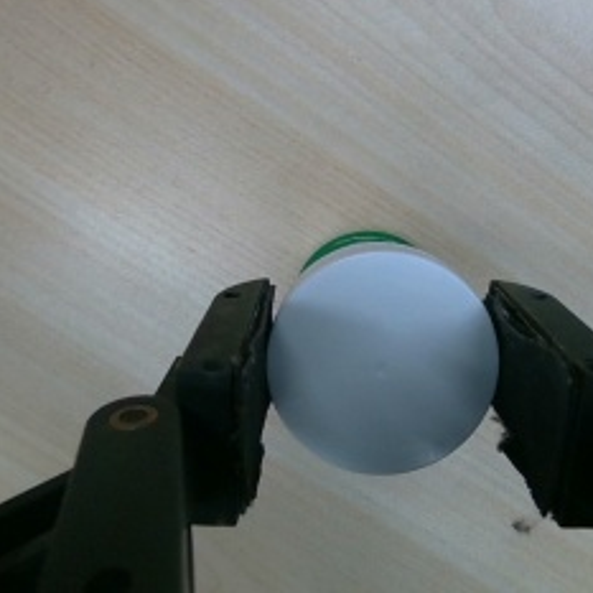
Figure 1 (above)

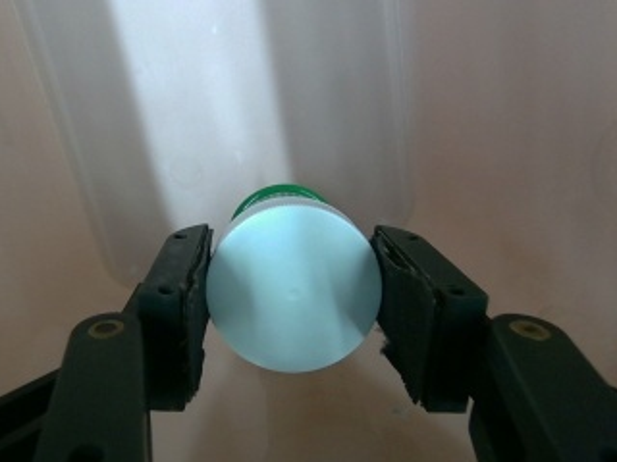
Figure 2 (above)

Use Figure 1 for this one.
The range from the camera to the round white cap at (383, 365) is 9 cm.
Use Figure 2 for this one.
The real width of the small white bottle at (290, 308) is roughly 4 cm.
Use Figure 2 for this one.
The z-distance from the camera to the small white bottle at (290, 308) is 9 cm.
